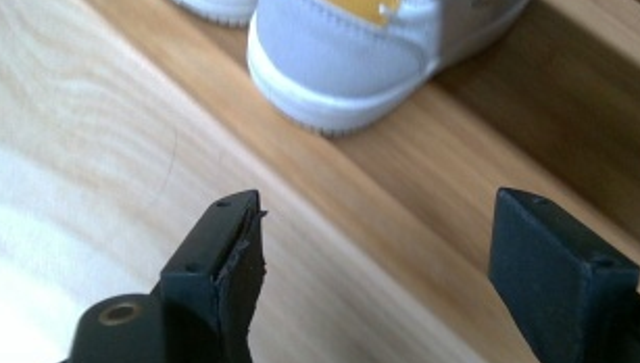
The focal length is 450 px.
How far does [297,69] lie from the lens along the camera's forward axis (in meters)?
0.151

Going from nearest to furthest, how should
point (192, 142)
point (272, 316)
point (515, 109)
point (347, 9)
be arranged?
point (347, 9) → point (272, 316) → point (192, 142) → point (515, 109)

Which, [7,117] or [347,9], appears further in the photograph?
[7,117]

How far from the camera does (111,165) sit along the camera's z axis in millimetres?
166

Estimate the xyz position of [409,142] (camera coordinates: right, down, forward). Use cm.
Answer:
(3.7, -1.6, 18.5)

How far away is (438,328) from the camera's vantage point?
0.154 meters

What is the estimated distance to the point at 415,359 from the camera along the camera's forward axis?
0.489 feet

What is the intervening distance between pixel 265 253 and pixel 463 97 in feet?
0.366

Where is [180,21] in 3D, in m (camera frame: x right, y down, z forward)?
(-0.058, -0.067, 0.193)

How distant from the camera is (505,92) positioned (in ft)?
0.667

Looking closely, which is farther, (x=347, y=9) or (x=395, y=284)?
(x=395, y=284)

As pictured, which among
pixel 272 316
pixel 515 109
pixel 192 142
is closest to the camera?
pixel 272 316

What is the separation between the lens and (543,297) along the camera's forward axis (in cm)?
7.7

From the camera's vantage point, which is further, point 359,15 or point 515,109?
point 515,109

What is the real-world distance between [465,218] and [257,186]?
0.081 metres

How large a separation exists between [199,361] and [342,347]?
86 millimetres

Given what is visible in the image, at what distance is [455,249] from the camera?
6.60 inches

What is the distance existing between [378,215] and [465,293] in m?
0.042

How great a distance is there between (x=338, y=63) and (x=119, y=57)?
0.318 feet

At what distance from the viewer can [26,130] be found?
0.168m

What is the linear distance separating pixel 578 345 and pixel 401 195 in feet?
0.357

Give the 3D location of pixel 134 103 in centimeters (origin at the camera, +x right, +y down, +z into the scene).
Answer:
(-7.1, -3.0, 17.8)

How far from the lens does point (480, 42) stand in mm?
199
